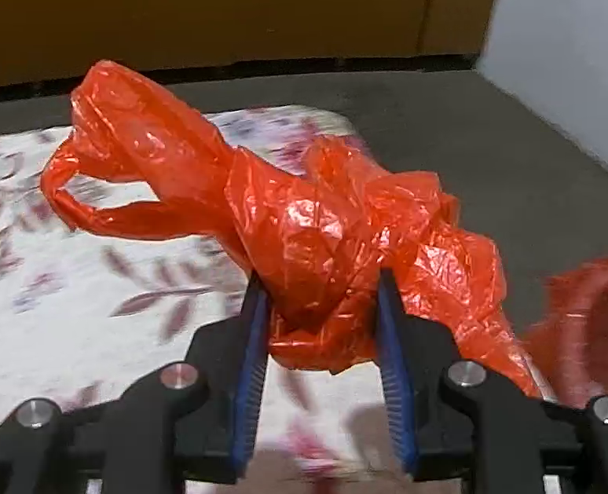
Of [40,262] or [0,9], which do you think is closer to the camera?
[40,262]

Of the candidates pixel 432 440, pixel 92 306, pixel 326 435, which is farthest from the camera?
pixel 92 306

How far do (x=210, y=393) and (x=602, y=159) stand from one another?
1.89 meters

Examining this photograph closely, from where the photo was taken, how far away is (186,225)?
0.11 m

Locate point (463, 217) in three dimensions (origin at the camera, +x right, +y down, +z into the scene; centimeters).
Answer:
(43.3, -7.1, 126.1)

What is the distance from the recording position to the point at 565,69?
5.256 feet

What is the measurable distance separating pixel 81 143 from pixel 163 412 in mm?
73

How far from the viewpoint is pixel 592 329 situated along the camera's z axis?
0.38 m

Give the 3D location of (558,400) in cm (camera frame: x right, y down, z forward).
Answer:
(17.3, 11.4, 29.1)

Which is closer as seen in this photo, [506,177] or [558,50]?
[506,177]

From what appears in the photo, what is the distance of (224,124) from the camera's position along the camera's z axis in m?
0.49

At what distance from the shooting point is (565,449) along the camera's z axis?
67 mm

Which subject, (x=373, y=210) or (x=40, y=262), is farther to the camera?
(x=40, y=262)

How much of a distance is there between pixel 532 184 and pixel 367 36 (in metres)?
0.88

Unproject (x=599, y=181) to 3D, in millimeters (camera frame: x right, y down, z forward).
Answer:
(1051, -199, 1477)

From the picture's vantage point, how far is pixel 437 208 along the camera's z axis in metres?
0.14

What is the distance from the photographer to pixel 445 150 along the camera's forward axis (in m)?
1.51

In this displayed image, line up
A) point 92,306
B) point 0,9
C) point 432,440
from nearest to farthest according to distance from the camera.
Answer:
point 432,440 → point 92,306 → point 0,9

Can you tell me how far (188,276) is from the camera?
13.41 inches

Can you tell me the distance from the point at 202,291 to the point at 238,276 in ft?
0.10

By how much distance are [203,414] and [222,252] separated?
0.951 feet

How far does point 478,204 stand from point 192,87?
106.4 cm

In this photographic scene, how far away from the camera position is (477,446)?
67mm
